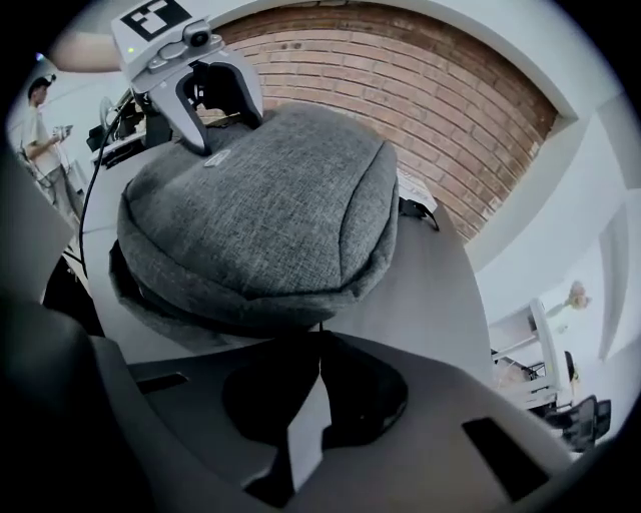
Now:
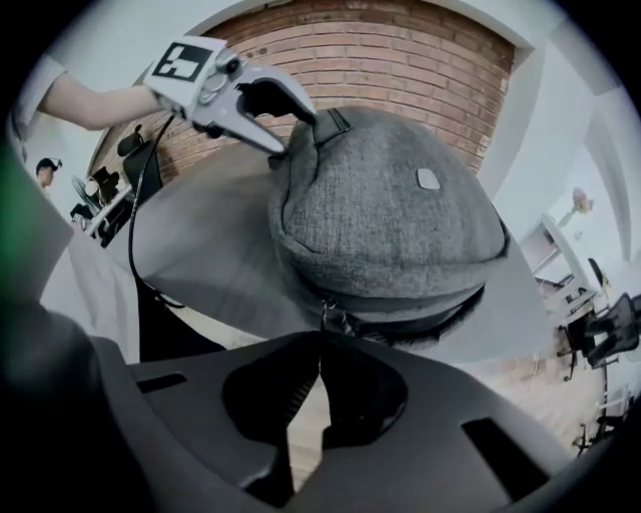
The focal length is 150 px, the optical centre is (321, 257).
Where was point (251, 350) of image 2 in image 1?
on the gripper
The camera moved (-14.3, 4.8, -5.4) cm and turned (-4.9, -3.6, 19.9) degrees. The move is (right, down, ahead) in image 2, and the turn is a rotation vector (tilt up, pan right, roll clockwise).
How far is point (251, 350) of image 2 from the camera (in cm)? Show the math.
Match in image 1: it moves with the camera, so can't triangulate
Estimated depth ≈ 6.7 cm
